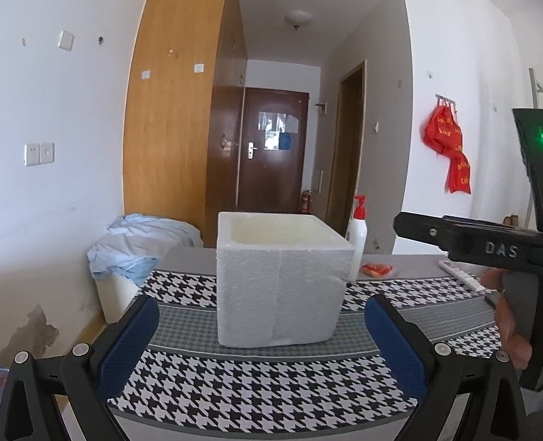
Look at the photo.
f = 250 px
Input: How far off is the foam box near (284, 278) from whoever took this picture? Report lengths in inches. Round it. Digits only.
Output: 12
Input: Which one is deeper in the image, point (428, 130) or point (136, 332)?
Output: point (428, 130)
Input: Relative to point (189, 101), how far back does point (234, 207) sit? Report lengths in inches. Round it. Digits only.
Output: 91
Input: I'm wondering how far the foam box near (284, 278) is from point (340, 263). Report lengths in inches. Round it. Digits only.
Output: 3
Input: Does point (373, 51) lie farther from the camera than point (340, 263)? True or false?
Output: true
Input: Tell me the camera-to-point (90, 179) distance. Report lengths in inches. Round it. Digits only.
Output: 42
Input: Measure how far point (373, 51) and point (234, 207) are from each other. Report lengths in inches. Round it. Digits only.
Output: 109
